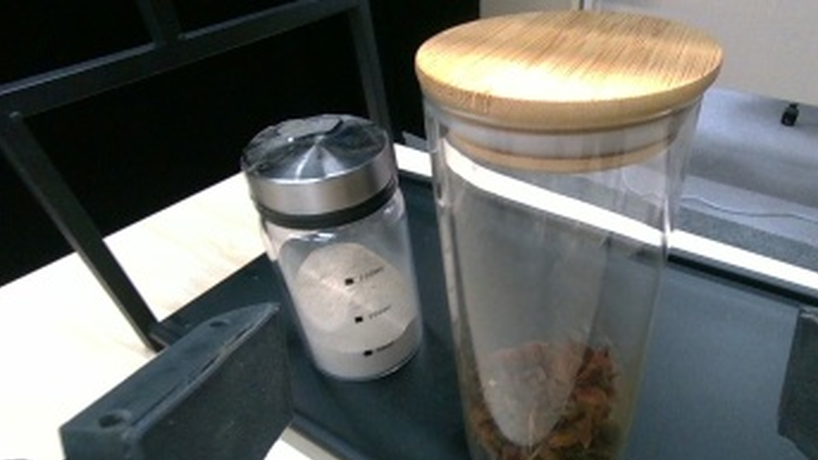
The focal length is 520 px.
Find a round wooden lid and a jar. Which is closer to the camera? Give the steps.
Round wooden lid: at (573, 70), depth ≈ 10.4 cm
Jar: at (318, 160), depth ≈ 18.5 cm
Depths: 10.4 < 18.5
Answer: round wooden lid
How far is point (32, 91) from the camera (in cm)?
19.7
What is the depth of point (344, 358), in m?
0.23
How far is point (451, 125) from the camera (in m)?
0.11
